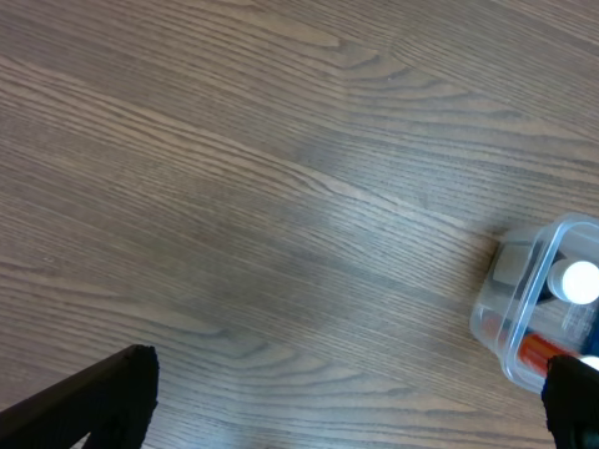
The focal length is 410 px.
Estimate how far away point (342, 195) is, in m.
0.370
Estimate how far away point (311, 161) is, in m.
0.366
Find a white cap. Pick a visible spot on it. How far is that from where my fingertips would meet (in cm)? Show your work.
Where the fingertips would meet: at (345, 368), depth ≈ 9.5 cm
White cap: at (574, 275), depth ≈ 27.2 cm
Forward = object depth - fingertip depth = 27.2 - 9.5 = 17.7 cm
Right of the fingertips ≈ 15.2 cm
Down from the fingertips ≈ 0.0 cm
Distance = sqrt(forward^2 + right^2 + down^2) = sqrt(17.7^2 + 15.2^2 + 0.0^2) = 23.3 cm
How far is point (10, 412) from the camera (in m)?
0.062
